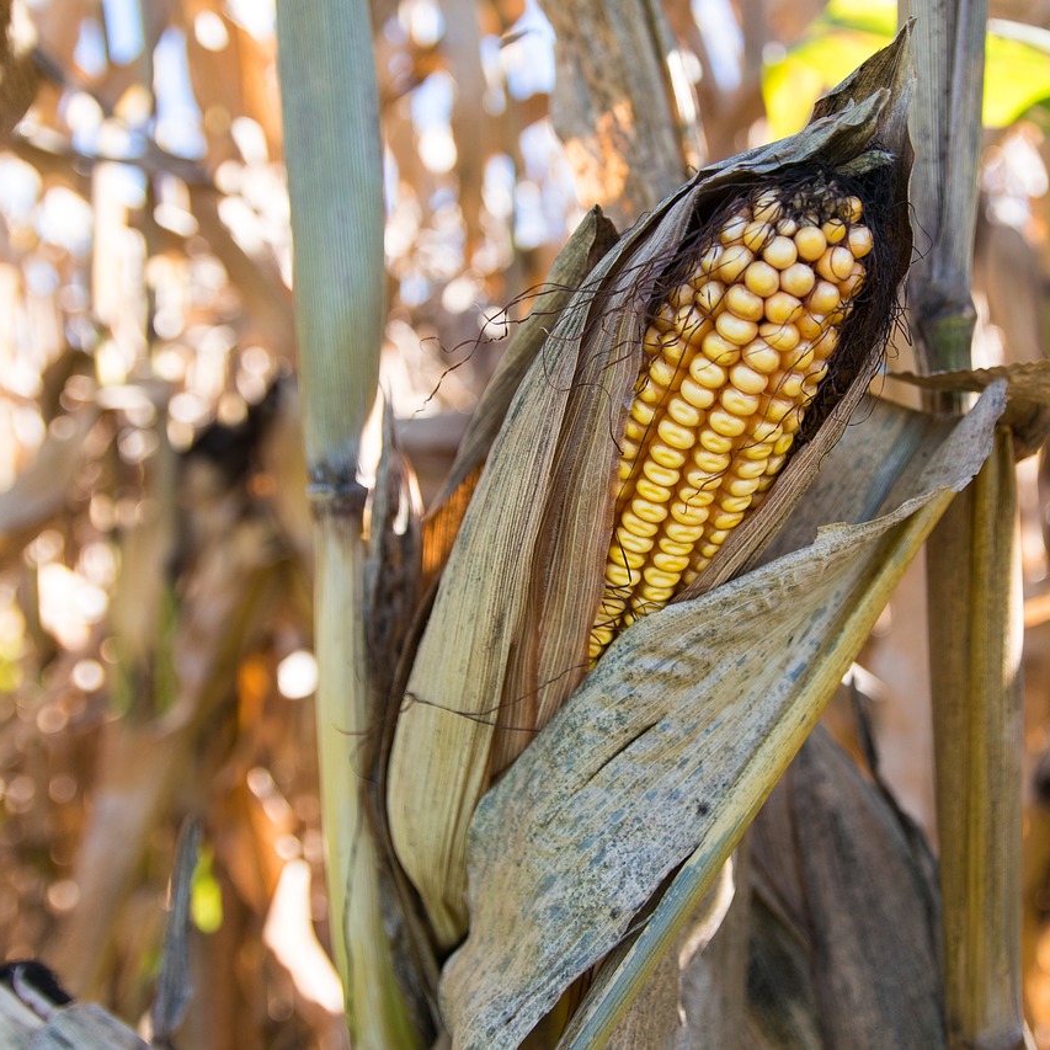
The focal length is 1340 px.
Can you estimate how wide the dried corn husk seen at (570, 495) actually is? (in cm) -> About 7.1 centimeters, judging by the image.
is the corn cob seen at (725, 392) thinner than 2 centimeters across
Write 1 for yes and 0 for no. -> 0
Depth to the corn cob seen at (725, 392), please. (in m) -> Approximately 0.324 meters.
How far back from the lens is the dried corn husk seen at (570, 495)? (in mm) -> It's roughly 353 millimeters from the lens.
